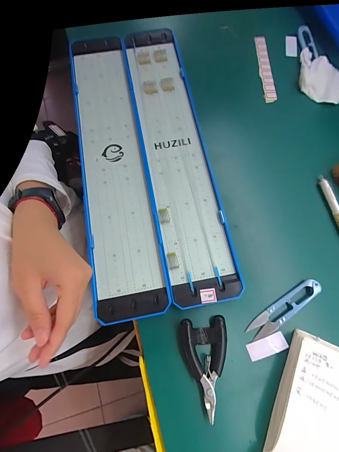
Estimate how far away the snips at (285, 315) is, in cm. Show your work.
Edge pixels: (251, 341), (321, 285)
Real size across the view ≈ 10.5 cm
Size in pixels = √((321 − 251)² + (341 − 285)²) = 90 px
Focal length ≈ 230 px
Distance from the camera = focal length × real size ÷ size in pixels = 230 × 10.5 ÷ 90 = 26.8 cm
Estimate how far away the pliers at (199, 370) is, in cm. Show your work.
Edge pixels: (201, 327), (212, 424)
Real size across the view ≈ 10.6 cm
Size in pixels = √((212 − 201)² + (424 − 327)²) = 98 px
Distance from the camera = focal length × real size ÷ size in pixels = 230 × 10.6 ÷ 98 = 24.9 cm
